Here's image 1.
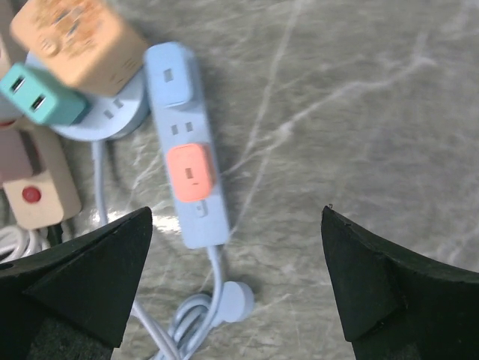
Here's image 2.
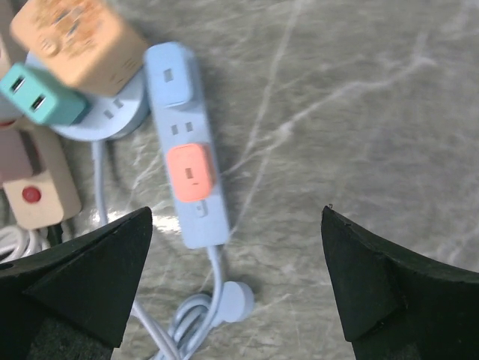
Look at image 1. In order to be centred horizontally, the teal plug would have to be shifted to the right.
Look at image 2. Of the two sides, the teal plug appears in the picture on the left.
